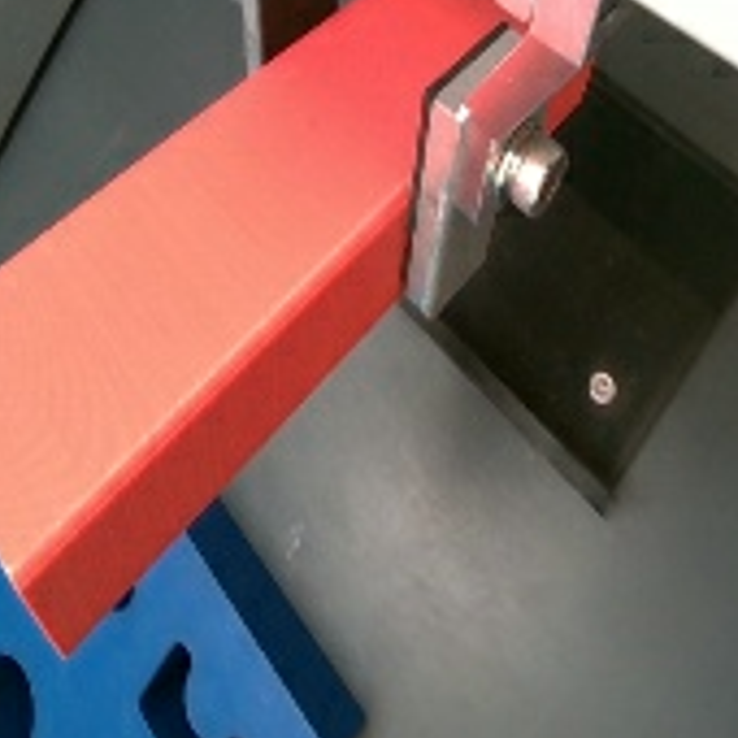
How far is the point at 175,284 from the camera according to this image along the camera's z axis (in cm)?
11.4

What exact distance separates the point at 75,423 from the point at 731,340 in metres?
0.271

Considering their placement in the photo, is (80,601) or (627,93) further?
(627,93)

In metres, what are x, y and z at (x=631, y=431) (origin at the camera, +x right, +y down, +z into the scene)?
(0.108, 0.019, 0.291)

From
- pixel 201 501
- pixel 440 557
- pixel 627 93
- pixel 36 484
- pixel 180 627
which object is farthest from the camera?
pixel 440 557

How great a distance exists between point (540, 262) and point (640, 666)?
13.3cm

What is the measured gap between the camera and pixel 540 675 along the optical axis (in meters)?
0.301

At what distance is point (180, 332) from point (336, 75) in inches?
2.31

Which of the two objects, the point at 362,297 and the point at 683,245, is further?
the point at 683,245

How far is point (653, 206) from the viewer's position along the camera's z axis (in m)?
0.283

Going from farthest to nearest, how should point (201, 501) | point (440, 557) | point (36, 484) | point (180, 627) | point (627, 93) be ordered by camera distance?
point (440, 557) → point (180, 627) → point (627, 93) → point (201, 501) → point (36, 484)

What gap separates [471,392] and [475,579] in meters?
0.063

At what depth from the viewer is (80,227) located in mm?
119

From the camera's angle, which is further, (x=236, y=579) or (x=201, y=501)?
(x=236, y=579)

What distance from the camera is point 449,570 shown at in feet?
1.034

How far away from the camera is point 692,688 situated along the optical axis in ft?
0.931

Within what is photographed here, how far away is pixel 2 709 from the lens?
344 mm

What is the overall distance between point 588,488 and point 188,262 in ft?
0.541

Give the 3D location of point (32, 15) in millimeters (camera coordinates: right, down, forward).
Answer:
(-206, -163, 393)

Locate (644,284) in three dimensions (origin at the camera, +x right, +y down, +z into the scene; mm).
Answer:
(116, -27, 294)

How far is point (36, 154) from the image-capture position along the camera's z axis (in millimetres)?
407

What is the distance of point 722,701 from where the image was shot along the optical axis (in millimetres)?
281

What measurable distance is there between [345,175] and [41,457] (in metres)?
0.066
